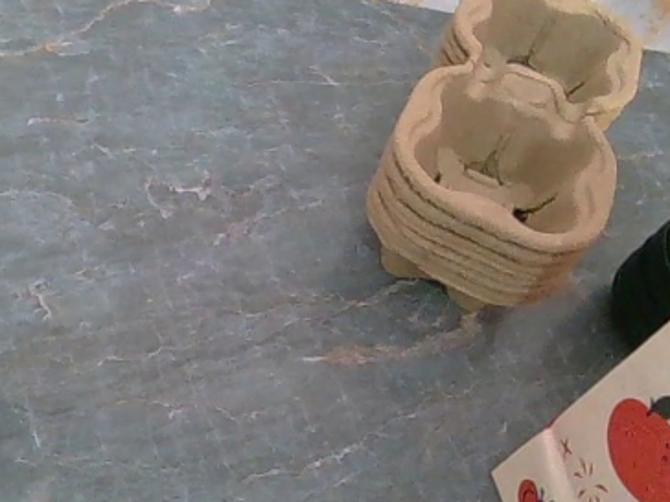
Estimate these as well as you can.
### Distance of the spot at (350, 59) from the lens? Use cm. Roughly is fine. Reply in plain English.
The picture puts the spot at (350, 59) at a depth of 51 centimeters.

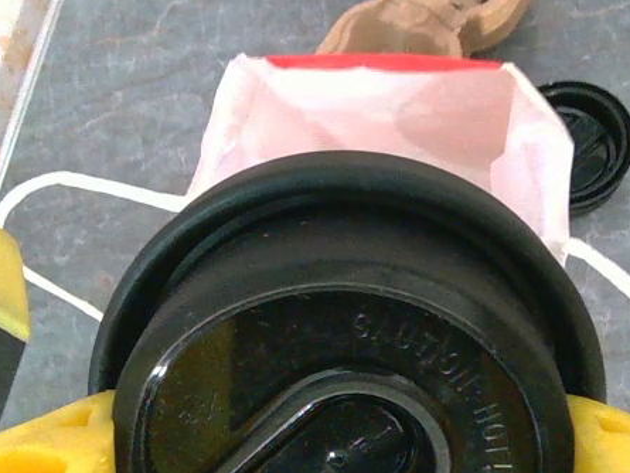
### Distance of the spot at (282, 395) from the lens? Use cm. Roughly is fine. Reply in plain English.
The picture puts the spot at (282, 395) at a depth of 8 centimeters.

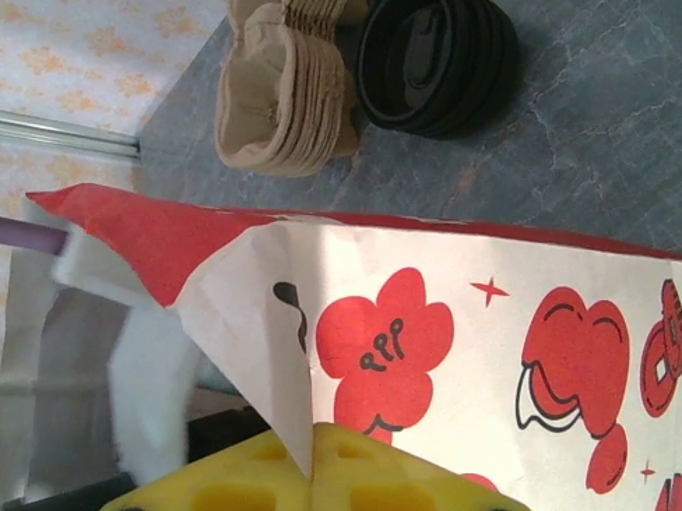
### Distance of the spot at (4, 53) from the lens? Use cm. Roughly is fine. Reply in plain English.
The picture puts the spot at (4, 53) at a depth of 67 centimeters.

